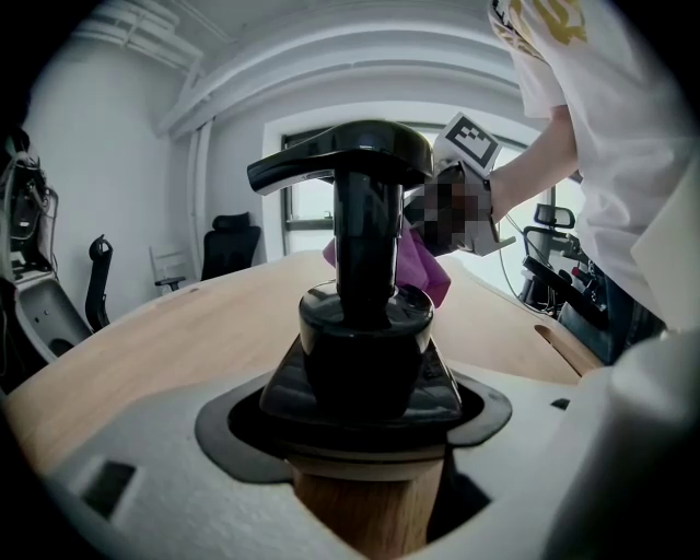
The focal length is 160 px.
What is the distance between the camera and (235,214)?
4.022 feet

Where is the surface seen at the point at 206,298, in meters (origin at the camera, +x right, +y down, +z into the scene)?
(-0.294, 0.035, 0.260)

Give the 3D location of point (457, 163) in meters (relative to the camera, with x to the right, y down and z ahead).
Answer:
(0.111, -0.128, 0.142)

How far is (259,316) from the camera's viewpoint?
21.0 centimetres

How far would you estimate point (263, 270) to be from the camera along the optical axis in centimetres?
45.3

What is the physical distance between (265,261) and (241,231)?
0.32m

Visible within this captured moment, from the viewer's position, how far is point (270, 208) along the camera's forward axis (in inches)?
49.76

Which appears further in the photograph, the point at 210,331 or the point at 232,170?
the point at 232,170

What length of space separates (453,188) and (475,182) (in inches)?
0.99

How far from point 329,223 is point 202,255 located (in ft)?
4.13

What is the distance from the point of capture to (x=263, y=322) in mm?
196

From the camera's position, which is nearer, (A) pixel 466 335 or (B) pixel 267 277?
(A) pixel 466 335

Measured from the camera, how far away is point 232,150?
3.463 ft

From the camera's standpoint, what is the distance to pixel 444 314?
22.7 cm

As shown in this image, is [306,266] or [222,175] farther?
[222,175]

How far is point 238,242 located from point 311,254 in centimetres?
83.7

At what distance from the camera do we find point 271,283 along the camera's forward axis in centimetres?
34.0
